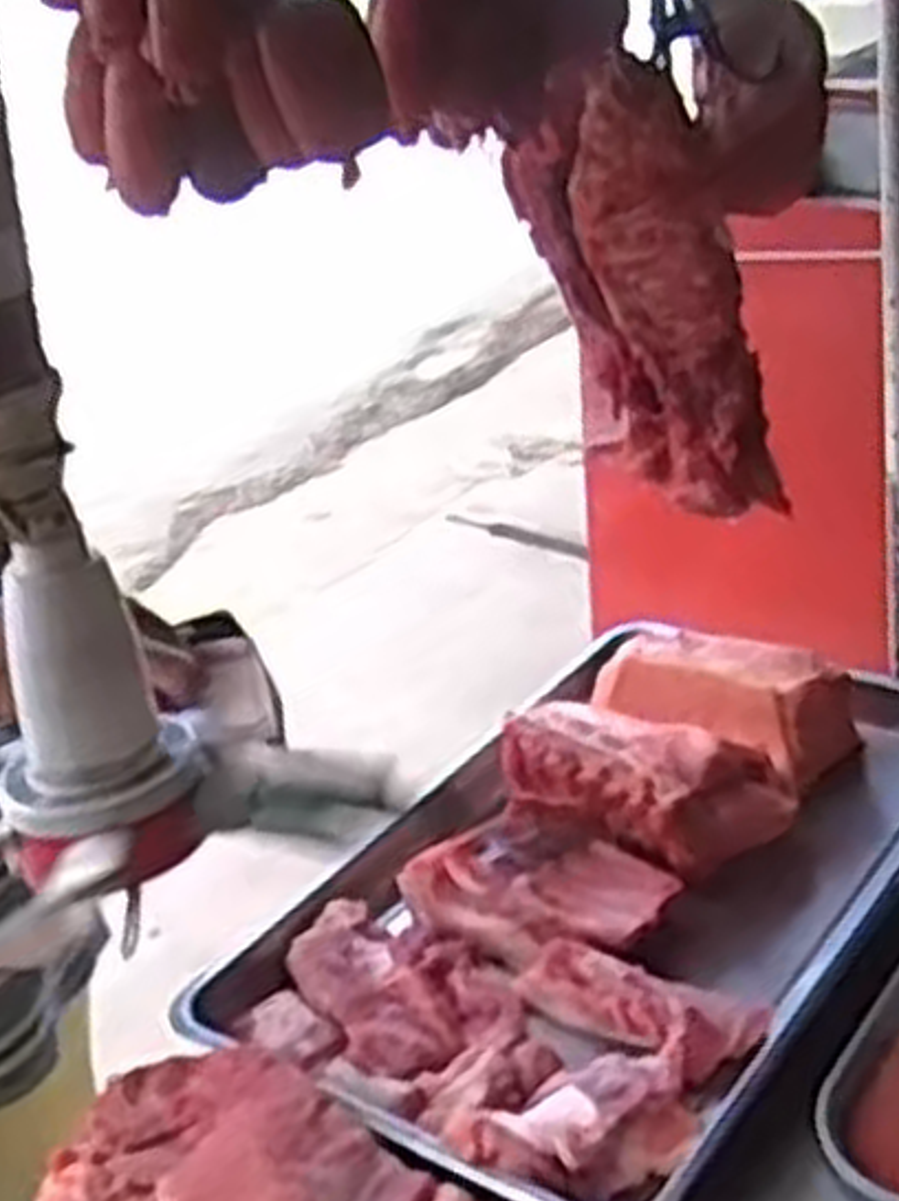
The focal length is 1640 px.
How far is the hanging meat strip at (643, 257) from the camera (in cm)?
93.7
